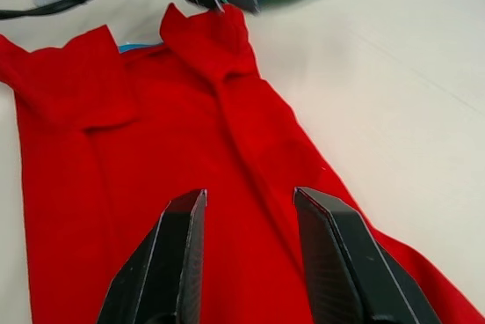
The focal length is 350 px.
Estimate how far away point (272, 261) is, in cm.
19.3
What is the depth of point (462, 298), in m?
0.17
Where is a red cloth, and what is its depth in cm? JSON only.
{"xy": [155, 124], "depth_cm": 27.2}
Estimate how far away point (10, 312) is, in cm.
17.9
